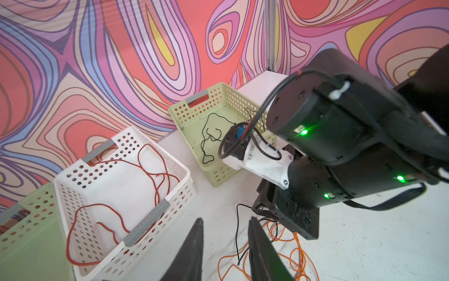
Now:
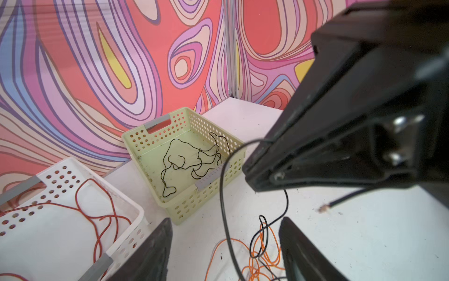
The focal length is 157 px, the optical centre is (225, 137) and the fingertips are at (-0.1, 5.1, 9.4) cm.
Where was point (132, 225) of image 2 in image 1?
[181, 182]
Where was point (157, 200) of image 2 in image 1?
[200, 164]
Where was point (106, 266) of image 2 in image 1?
[165, 208]
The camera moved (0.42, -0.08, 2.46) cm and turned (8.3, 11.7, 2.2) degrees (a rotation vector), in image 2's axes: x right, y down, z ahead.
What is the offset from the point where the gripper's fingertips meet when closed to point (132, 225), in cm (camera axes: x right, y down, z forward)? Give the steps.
In image 1: (181, 182)
Lens distortion: small, but non-square pixels can throw off triangulation
Estimated depth ≈ 23.8 cm
Right of the camera ≈ -14.3 cm
Down from the camera ≈ 12.4 cm
Offset = (right, down, depth) − fingertips = (-14.3, 12.4, 23.8) − (-0.1, 5.1, 9.4) = (-14.2, 7.3, 14.4) cm
Would the fingertips close on that exact spot? no
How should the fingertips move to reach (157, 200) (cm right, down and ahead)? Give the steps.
In image 1: (200, 164)
Lens distortion: small
Corrected for the turn = (200, 164) rotated by (-8.3, -11.7, -2.2) degrees = (165, 192)
Parallax in x = 165 − 157 = 8 px, too small to triangulate
Estimated depth ≈ 26.6 cm
Right of the camera ≈ -11.6 cm
Down from the camera ≈ 9.9 cm
Offset = (right, down, depth) − fingertips = (-11.6, 9.9, 26.6) − (-0.1, 5.1, 9.4) = (-11.5, 4.8, 17.2) cm
Would the fingertips close on that exact spot? no
